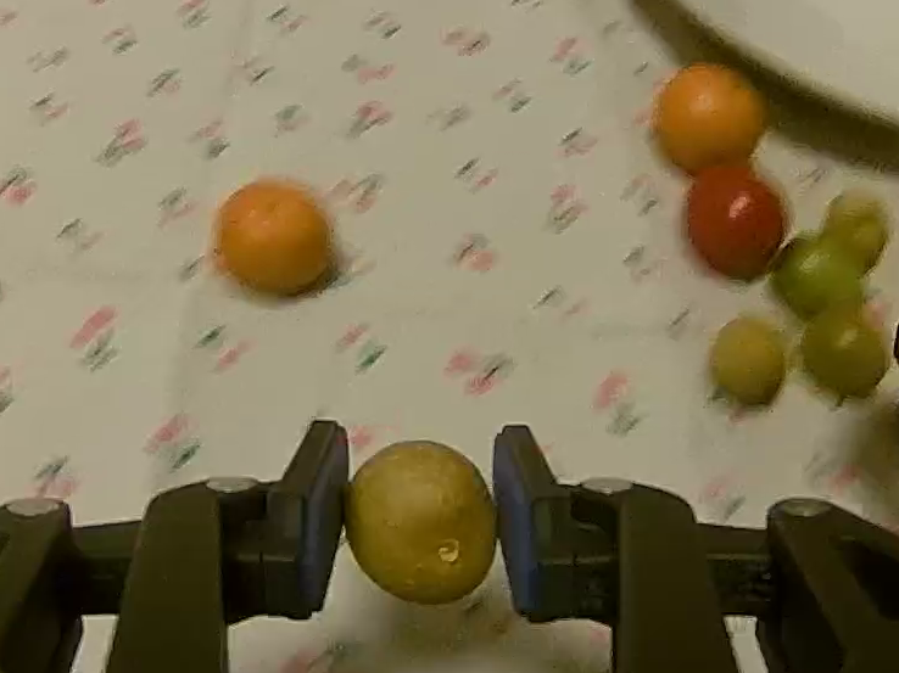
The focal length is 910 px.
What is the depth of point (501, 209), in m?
0.311
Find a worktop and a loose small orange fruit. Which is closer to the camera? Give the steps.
Worktop: at (94, 96), depth: about 31.3 cm
Loose small orange fruit: at (273, 236), depth: about 26.1 cm
Compare the depths: 26.1 < 31.3
Closer: loose small orange fruit
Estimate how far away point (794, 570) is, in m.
0.083
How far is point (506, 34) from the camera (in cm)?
37.5
